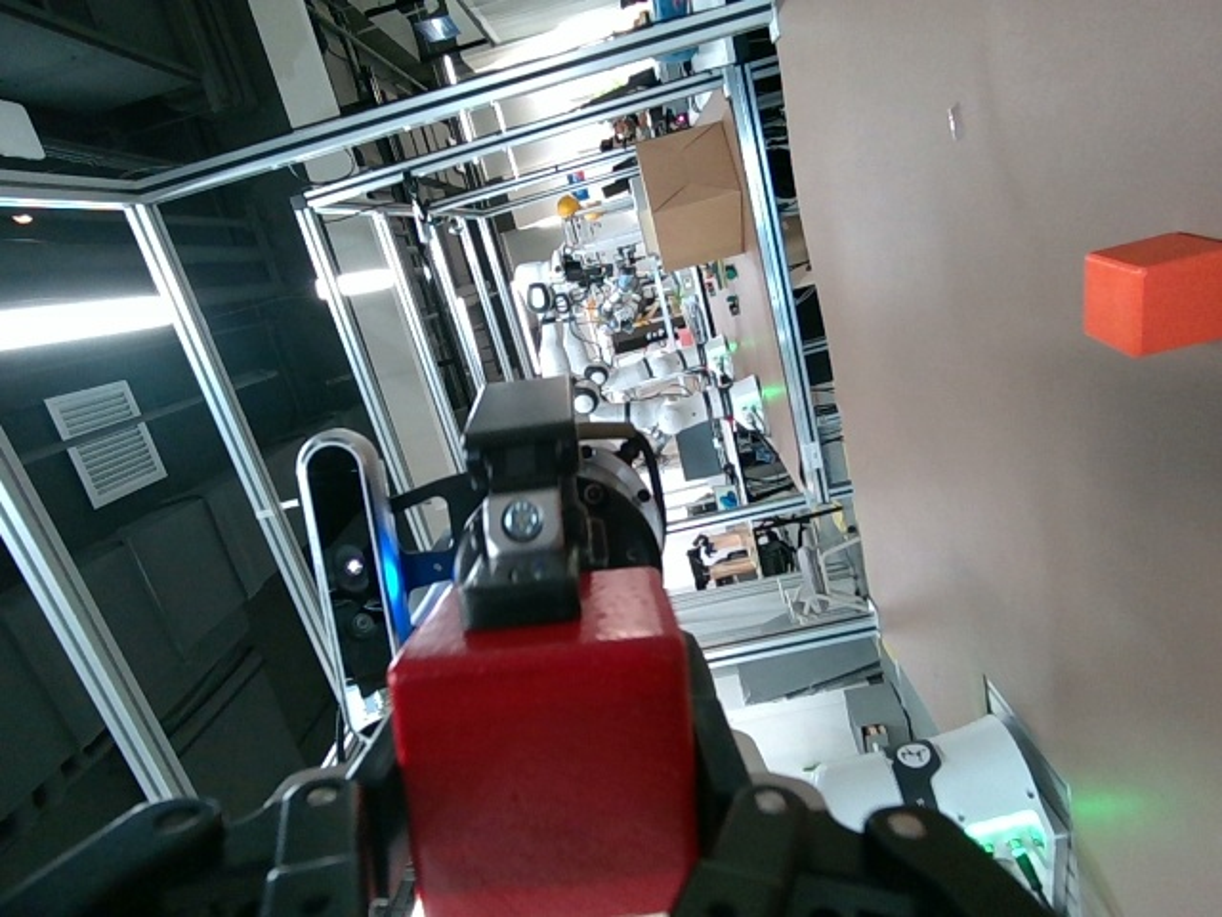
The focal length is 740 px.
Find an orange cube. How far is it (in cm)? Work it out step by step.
Position in the image: (1152, 293)
Edge pixels: (1152, 237), (1152, 354)
Apparent size = 354 - 237 = 117 px
Real size ≈ 6.5 cm
Distance from the camera = focal length · real size / apparent size = 740 · 6.5 / 117 = 41.1 cm
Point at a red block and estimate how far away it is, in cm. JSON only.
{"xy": [545, 765], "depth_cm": 11.8}
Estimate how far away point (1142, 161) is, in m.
0.420
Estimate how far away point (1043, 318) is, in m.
0.570
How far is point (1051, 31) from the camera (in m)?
0.476
